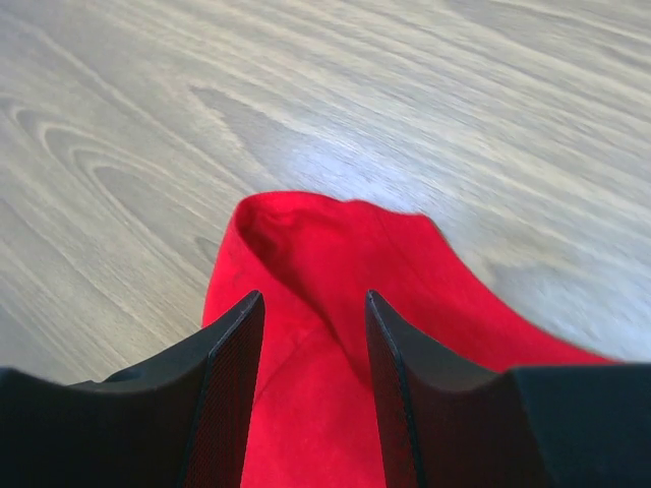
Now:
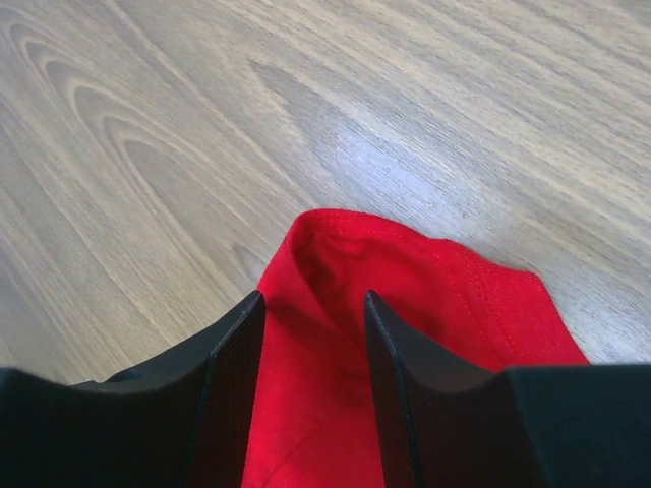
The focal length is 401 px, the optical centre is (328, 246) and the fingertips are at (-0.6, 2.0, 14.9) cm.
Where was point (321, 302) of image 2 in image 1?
[270, 269]
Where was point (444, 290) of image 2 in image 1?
[359, 239]
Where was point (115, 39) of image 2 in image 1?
[76, 84]
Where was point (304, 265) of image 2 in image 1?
[252, 241]
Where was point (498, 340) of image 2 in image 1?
[404, 269]
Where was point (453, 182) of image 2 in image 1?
[357, 156]
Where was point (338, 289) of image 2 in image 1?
[281, 255]
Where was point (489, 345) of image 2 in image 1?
[399, 276]
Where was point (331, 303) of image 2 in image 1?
[278, 268]
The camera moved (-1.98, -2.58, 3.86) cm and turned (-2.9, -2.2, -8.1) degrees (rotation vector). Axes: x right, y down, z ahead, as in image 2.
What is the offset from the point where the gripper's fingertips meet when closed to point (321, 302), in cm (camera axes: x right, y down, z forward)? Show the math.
Match in image 1: (270, 269)
Lens distortion: small
Without the rotation = (270, 269) rotated by (2.9, 2.2, 8.1) degrees = (284, 241)
Shift in y = 241 - 302 = -61 px
Pixels from centre = 241 - 246 = -5 px
Depth = (focal length * move down - pixels from centre * move ahead) / shift = (401 * (-2.58) - (-5) * 3.86) / (-61) = (-1034.58 - (-19.3)) / (-61) = -1015.28 / (-61) = 16.6 cm
Right of the camera = (x - centre x) * depth / focal length = (321 - 328) * 16.6 / 401 = -0.3 cm
Down from the camera = (y - centre y) * depth / focal length = (302 - 246) * 16.6 / 401 = 2.3 cm
From the fingertips = (right, down, depth) - fingertips = (-0.3, 2.3, 16.6) - (-0.6, 2.0, 14.9) = (0.3, 0.3, 1.7) cm
Would the fingertips close on that exact spot? maybe
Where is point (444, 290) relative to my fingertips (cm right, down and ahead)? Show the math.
Match in image 1: (359, 239)
Lens distortion: small
Without the rotation = (359, 239) rotated by (2.9, 2.2, 8.1) degrees = (377, 224)
Shift in x = 377 - 444 = -67 px
Pixels from centre = 377 - 328 = 49 px
Depth = (focal length * move right - pixels from centre * move ahead) / shift = (401 * (-1.98) - 49 * 3.86) / (-67) = (-793.98 - 189.14) / (-67) = -983.12 / (-67) = 14.7 cm
Right of the camera = (x - centre x) * depth / focal length = (444 - 328) * 14.7 / 401 = 4.3 cm
Down from the camera = (y - centre y) * depth / focal length = (290 - 246) * 14.7 / 401 = 1.6 cm
From the fingertips = (right, down, depth) - fingertips = (4.3, 1.6, 14.7) - (-0.6, 2.0, 14.9) = (4.9, -0.4, -0.2) cm
Would the fingertips close on that exact spot? maybe
